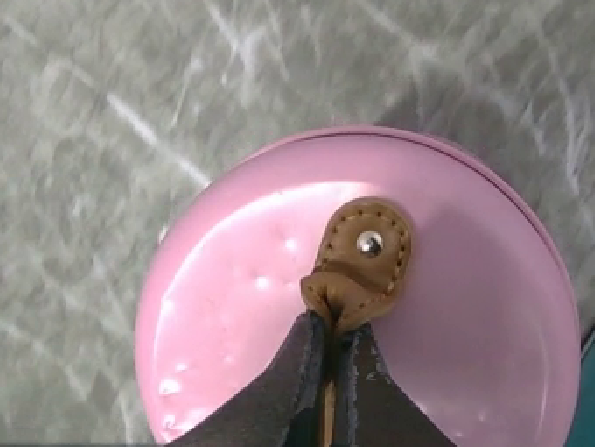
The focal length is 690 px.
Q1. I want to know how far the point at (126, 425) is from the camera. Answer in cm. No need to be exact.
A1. Roughly 35 cm from the viewpoint.

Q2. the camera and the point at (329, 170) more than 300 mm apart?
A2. no

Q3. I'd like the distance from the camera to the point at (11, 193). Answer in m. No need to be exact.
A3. About 0.35 m.

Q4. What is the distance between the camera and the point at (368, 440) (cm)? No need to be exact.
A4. Maybe 8 cm.

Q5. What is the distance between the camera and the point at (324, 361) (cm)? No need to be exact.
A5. The depth is 12 cm.

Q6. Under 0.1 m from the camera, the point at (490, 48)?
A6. no

